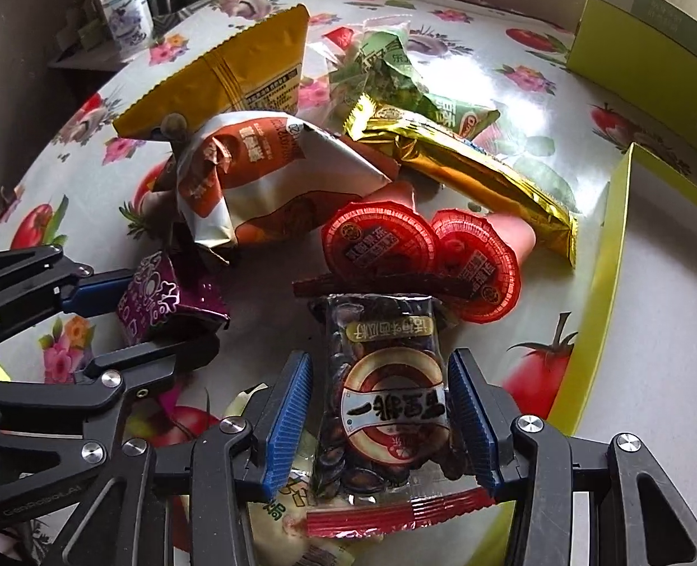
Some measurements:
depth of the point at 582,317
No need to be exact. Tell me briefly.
Depth: 5 inches.
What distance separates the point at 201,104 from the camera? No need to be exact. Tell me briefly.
Somewhere near 5 inches.
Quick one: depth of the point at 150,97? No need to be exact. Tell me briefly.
Roughly 5 inches from the viewpoint.
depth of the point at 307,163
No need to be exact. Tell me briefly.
The point at 307,163 sits about 5 inches away.
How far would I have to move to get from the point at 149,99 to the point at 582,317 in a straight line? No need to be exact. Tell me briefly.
Somewhere around 9 inches.
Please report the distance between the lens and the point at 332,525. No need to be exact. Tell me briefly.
Estimated at 3 inches.
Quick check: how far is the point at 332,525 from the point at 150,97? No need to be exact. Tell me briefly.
Estimated: 7 inches.
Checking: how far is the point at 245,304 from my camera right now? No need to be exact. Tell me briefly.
Roughly 6 inches.
